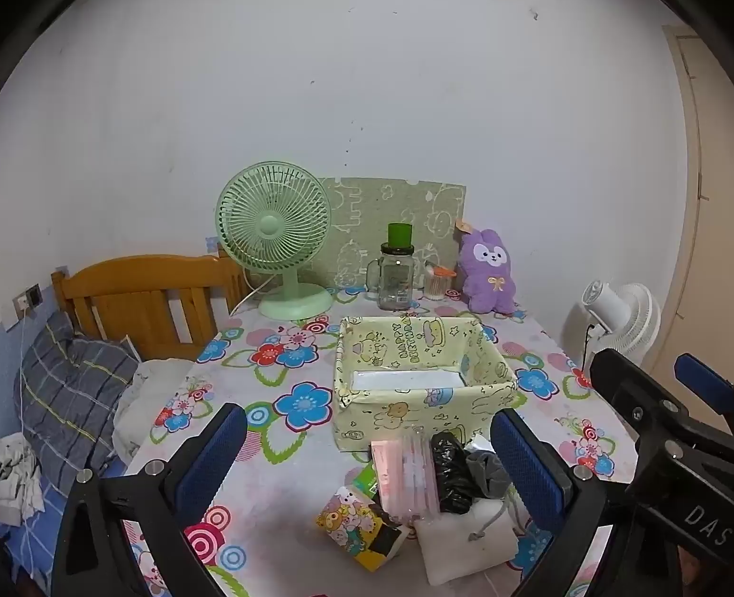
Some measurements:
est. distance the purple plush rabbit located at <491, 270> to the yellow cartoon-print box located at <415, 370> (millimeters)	348
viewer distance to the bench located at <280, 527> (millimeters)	207
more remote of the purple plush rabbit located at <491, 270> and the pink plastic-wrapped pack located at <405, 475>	purple plush rabbit
